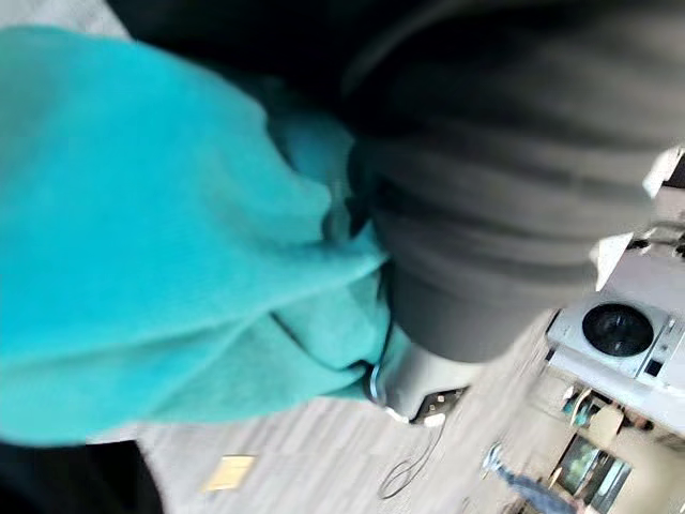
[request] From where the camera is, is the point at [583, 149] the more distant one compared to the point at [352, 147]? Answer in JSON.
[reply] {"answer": false}
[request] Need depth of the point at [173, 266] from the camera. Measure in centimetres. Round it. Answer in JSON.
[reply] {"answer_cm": 9}
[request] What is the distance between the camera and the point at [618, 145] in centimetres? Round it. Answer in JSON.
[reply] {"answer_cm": 10}
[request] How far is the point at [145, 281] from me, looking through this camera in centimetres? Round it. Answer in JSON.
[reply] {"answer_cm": 9}
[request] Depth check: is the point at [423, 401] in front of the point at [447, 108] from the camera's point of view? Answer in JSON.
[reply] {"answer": false}
